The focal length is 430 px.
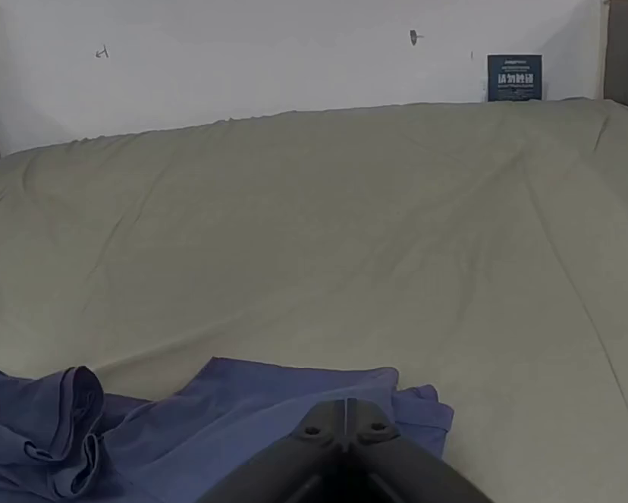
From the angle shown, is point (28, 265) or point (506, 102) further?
point (506, 102)

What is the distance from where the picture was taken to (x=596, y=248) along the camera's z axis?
0.46 m

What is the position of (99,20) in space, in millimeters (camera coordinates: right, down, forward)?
(-710, -728, 1157)

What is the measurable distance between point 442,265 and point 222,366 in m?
0.27

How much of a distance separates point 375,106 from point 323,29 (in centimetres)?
28.3

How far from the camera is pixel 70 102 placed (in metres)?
1.32

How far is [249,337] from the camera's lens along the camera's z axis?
42.2cm

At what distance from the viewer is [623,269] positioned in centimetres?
41.7

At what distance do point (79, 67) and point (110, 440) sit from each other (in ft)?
4.49

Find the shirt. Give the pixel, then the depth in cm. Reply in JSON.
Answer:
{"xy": [187, 421], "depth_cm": 32.7}

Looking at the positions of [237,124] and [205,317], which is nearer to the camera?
[205,317]

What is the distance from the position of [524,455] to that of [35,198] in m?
1.00

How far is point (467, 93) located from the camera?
119.0 centimetres

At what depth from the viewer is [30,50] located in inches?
47.92

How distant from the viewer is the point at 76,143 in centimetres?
121.5

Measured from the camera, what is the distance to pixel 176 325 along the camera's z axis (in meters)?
0.45

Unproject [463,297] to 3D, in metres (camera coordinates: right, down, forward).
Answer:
(0.155, 0.049, 0.430)

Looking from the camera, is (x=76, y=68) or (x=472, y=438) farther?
(x=76, y=68)
